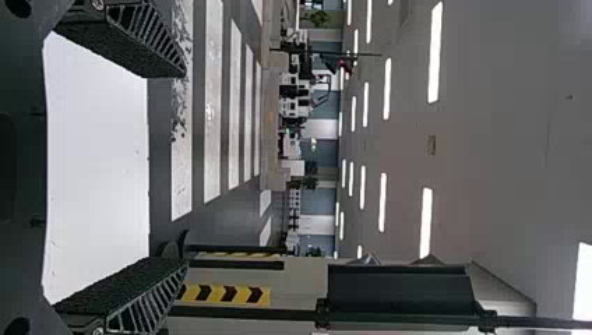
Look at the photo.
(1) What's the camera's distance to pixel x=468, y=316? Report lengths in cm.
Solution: 138.6cm from the camera.
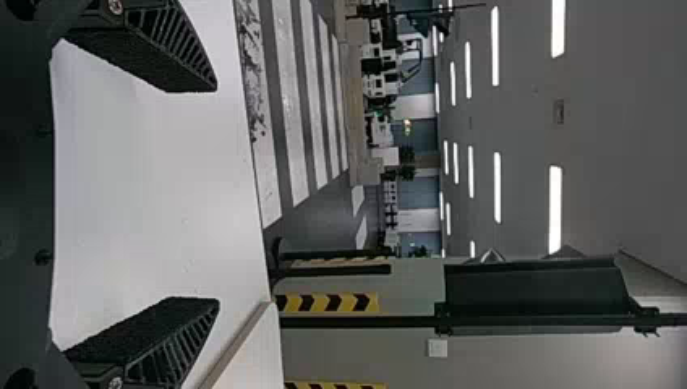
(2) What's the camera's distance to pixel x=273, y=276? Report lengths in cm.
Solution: 241.9cm from the camera.
